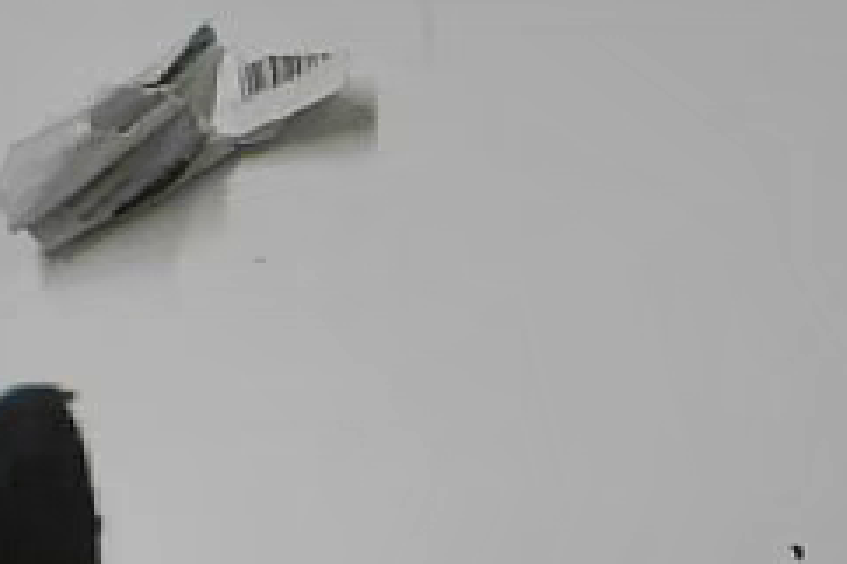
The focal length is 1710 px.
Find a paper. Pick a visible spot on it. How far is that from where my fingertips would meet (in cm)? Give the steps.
Where the fingertips would meet: at (512, 502), depth ≈ 12.1 cm
Paper: at (208, 103), depth ≈ 43.4 cm
Forward = object depth − fingertip depth = 43.4 − 12.1 = 31.3 cm
Right of the fingertips ≈ -8.0 cm
Down from the fingertips ≈ -3.5 cm
Straight-line distance = √(forward² + right² + down²) = √(31.3² + (-8.0)² + (-3.5)²) = 32.5 cm
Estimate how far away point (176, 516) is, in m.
0.365
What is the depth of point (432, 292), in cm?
39.8
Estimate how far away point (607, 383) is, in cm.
38.1
